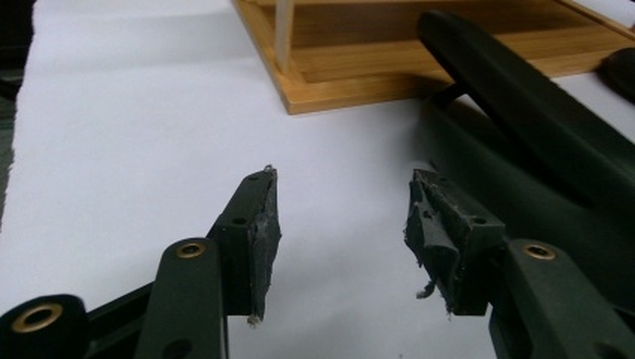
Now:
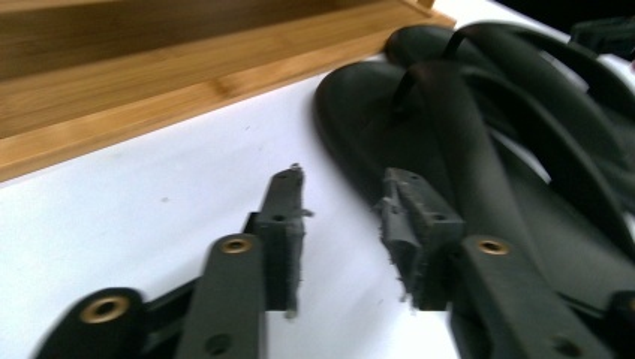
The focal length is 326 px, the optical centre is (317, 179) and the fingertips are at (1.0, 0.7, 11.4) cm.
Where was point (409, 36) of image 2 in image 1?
[633, 57]
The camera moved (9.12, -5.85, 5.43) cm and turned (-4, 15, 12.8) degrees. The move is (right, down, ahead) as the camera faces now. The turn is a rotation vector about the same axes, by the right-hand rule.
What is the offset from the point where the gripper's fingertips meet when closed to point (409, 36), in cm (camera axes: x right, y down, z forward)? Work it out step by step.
Same point in image 1: (633, 57)
Lens distortion: small
Corrected for the turn = (633, 57) rotated by (4, -15, -12.8) degrees = (476, 5)
Shift in x = 476 − 409 = 67 px
Pixels from centre = 476 − 317 = 159 px
Depth = (focal length × move right − pixels from centre × move ahead) ÷ shift = (326 × 9.12 − 159 × 5.43) ÷ 67 = (2973.12 − 863.37) ÷ 67 = 2109.75 ÷ 67 = 31.5 cm
Right of the camera = (x − centre x) × depth ÷ focal length = (409 − 317) × 31.5 ÷ 326 = 8.9 cm
Down from the camera = (y − centre y) × depth ÷ focal length = (36 − 179) × 31.5 ÷ 326 = -13.8 cm
Offset = (right, down, depth) − fingertips = (8.9, -13.8, 31.5) − (1.0, 0.7, 11.4) = (7.9, -14.5, 20.1) cm
Between the fingers? no
